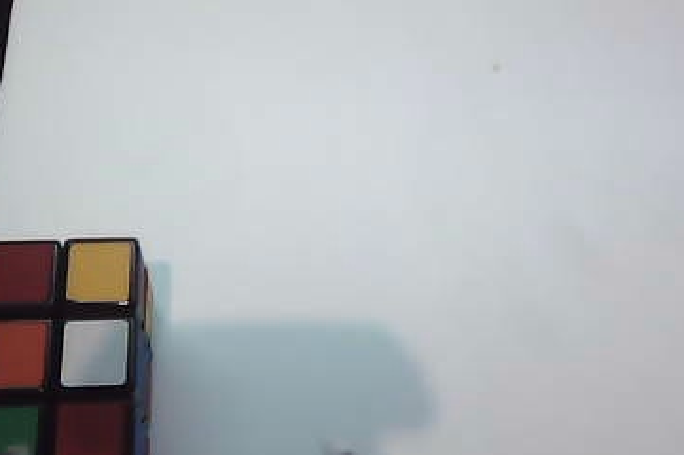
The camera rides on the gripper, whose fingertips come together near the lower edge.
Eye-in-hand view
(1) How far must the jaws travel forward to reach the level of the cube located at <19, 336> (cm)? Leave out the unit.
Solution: 8.4
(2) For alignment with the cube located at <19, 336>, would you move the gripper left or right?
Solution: left
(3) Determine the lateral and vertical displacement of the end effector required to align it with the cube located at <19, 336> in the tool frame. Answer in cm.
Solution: 5.0 to the left / 7.0 down
